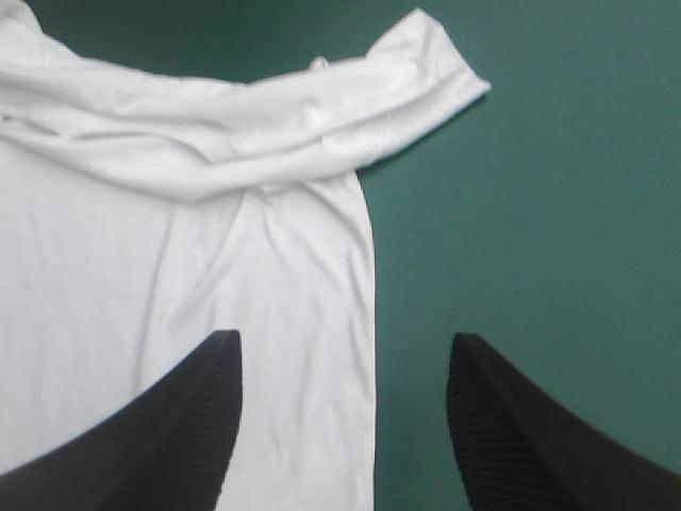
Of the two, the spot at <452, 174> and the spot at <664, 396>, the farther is the spot at <452, 174>.
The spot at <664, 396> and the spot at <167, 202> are 41.4 centimetres apart.
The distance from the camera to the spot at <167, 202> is 45.9 centimetres.
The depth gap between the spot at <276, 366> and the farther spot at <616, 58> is 7.5 centimetres.
